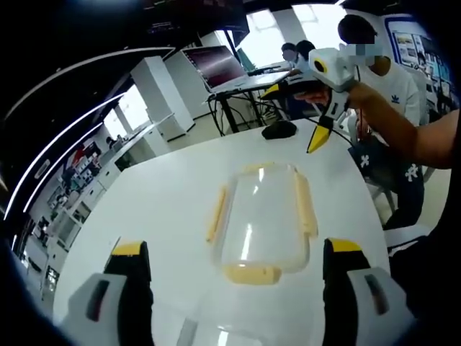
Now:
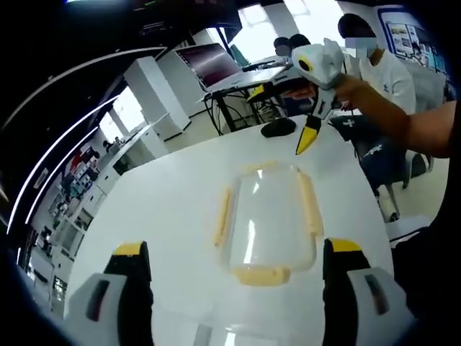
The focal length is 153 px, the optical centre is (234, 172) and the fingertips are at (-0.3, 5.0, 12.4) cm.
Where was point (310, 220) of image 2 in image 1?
[304, 220]
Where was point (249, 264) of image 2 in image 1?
[245, 261]
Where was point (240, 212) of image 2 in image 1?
[235, 210]
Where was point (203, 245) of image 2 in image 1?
[196, 242]
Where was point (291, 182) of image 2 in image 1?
[287, 182]
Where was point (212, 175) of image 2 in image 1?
[210, 174]
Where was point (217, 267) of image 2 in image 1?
[208, 264]
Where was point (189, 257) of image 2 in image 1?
[181, 253]
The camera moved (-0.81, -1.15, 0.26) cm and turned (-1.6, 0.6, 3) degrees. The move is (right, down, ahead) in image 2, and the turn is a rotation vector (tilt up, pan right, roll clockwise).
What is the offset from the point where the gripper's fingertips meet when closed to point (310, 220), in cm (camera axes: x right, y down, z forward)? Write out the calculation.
Match in image 1: (304, 220)
Lens distortion: too large to triangulate
Estimated depth ≈ 18.2 cm
Right of the camera ≈ 10.4 cm
Down from the camera ≈ 6.7 cm
Offset = (right, down, depth) − fingertips = (10.4, 6.7, 18.2) − (-0.3, 5.0, 12.4) = (10.7, 1.7, 5.8) cm
Would closing now pinch that exact spot? no
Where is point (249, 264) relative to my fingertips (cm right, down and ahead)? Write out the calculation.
Match in image 1: (245, 261)
Lens distortion: too large to triangulate
Estimated depth ≈ 18.2 cm
Right of the camera ≈ 2.1 cm
Down from the camera ≈ 12.8 cm
Offset = (right, down, depth) − fingertips = (2.1, 12.8, 18.2) − (-0.3, 5.0, 12.4) = (2.4, 7.8, 5.8) cm
Would closing now pinch that exact spot? no
